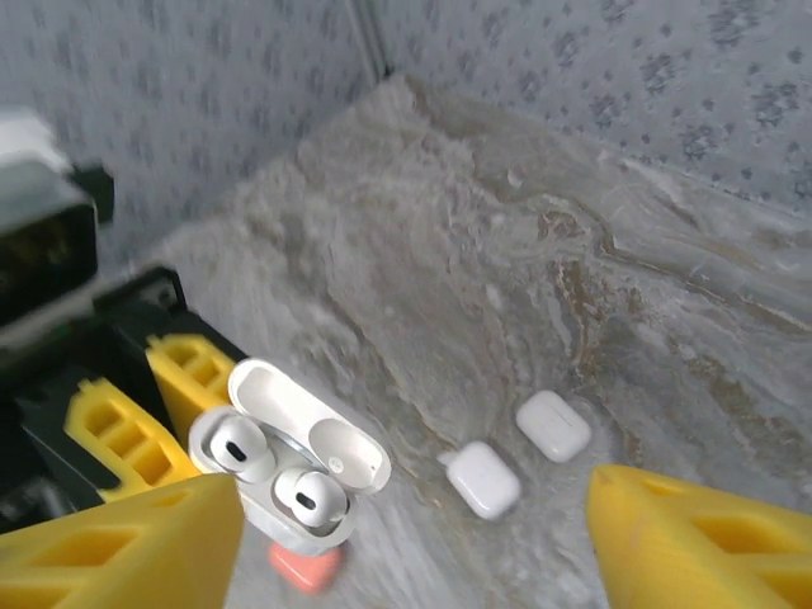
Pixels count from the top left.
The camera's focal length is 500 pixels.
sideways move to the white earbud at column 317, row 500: Left by 1 inch
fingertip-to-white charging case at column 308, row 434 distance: 3 inches
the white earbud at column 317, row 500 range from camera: 6 inches
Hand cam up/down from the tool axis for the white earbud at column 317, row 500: Down
